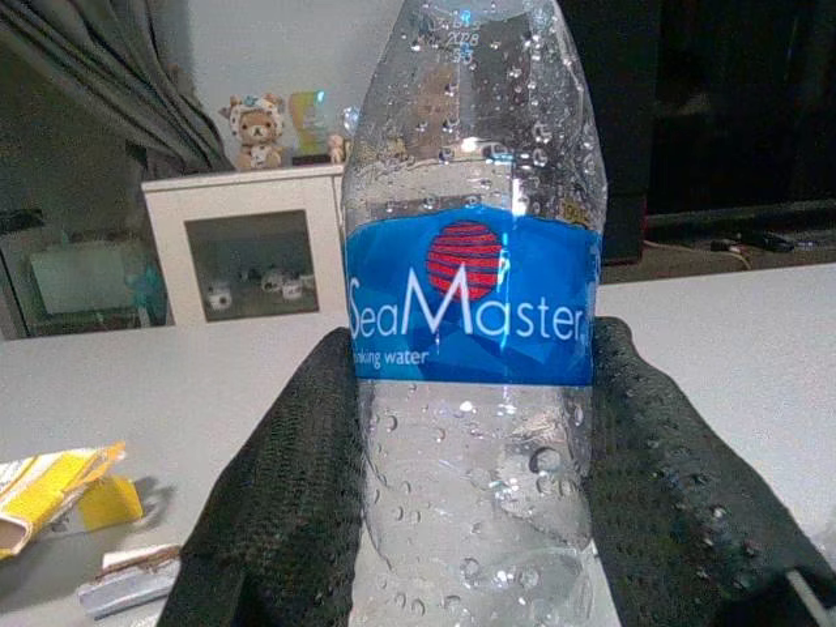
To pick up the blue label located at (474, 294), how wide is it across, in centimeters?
2.6 centimeters

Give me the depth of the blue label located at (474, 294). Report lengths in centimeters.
7.7 centimeters

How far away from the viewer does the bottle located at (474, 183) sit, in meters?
0.081 meters

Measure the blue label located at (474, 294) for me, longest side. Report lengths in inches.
1.6 inches

